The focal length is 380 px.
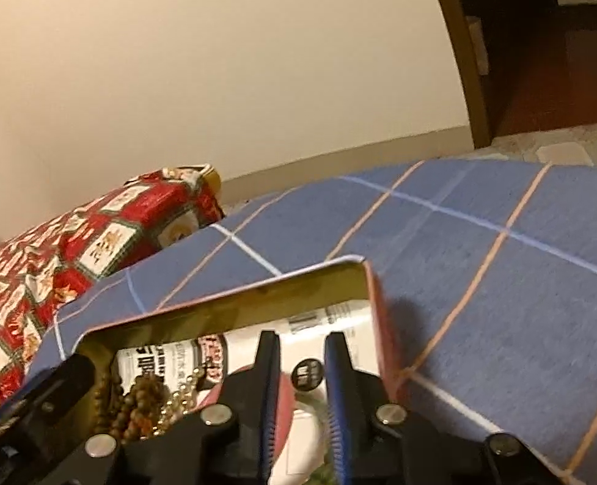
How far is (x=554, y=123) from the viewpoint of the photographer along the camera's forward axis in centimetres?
113.6

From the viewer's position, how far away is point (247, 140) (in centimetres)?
140.2

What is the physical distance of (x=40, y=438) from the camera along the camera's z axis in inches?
3.37

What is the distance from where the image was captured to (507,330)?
148 mm

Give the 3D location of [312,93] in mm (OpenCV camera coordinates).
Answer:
(49, -513, 1222)

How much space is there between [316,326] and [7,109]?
6.963ft

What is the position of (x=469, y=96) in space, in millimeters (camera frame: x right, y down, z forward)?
(582, -496, 1110)

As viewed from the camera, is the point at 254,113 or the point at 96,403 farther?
the point at 254,113

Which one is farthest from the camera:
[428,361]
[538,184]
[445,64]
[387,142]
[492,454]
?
[387,142]

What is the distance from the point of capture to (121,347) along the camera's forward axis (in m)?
0.229

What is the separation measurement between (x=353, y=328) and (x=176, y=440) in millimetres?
127

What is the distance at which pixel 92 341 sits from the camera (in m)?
0.219

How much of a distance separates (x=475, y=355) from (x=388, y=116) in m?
1.206

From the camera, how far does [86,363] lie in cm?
13.9

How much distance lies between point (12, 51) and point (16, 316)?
5.326ft

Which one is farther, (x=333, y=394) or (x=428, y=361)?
(x=428, y=361)

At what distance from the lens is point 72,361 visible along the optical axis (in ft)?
0.437

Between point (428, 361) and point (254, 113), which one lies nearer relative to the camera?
point (428, 361)

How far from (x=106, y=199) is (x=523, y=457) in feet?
2.252

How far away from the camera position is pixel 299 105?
4.142 feet

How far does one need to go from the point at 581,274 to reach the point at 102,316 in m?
0.344

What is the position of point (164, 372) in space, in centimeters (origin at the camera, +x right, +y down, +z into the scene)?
(-8.6, 8.3, 21.8)

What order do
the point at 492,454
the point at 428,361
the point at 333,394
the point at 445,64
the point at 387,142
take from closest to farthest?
1. the point at 492,454
2. the point at 333,394
3. the point at 428,361
4. the point at 445,64
5. the point at 387,142
